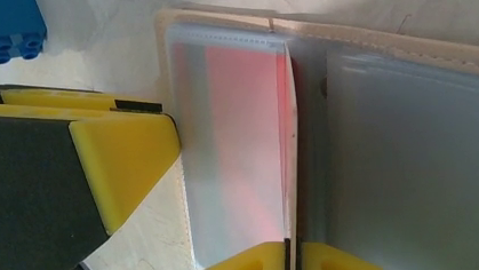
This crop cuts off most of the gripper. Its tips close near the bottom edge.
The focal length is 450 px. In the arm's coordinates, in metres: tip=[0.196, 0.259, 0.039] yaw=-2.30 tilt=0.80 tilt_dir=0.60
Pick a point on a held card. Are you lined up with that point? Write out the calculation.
Held card: pixel (290, 153)
Where the gripper would land if lowered straight down: (375, 213)
Offset right in the image ≈ -0.023 m
Offset up in the image ≈ 0.011 m
Image right, in the arm's axes = (cos(yaw), sin(yaw)) = (cos(-2.30), sin(-2.30)) = (-0.666, -0.746)
Image up, in the arm's axes = (-sin(yaw), cos(yaw)) = (0.746, -0.666)
Move = offset right × image right + offset up × image up = -0.023 × (-0.666, -0.746) + 0.011 × (0.746, -0.666) = (0.024, 0.010) m
Goal = tip + move = (0.196, 0.259) + (0.024, 0.010) = (0.220, 0.269) m
Distance to move = √(0.024² + 0.010²) = 0.026 m
Lined up (within 0.02 m)? 0.026 ≥ 0.02, so no
